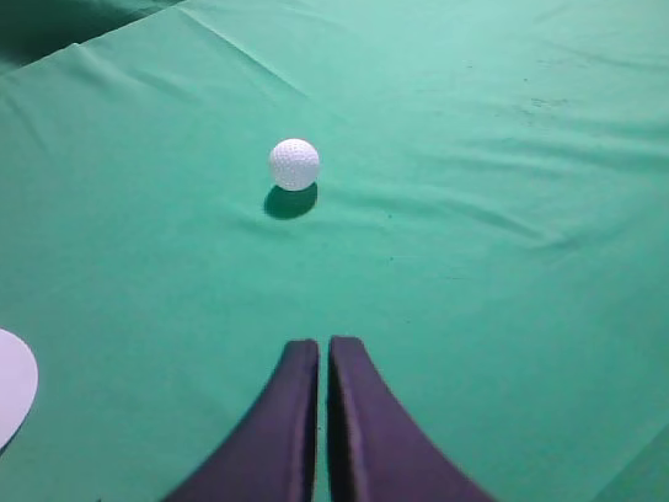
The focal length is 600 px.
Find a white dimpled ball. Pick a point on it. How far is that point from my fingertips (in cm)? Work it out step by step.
Where the fingertips would meet: at (326, 385), depth ≈ 12.0 cm
White dimpled ball: at (294, 159), depth ≈ 44.3 cm
Ahead = object depth - fingertip depth = 44.3 - 12.0 = 32.3 cm
Right of the fingertips ≈ -1.7 cm
Down from the fingertips ≈ -8.0 cm
Total distance = √(ahead² + right² + down²) = √(32.3² + (-1.7)² + (-8.0)²) = 33.3 cm
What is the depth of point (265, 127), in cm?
53.9
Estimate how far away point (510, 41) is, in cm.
58.5
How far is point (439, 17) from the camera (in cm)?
63.7
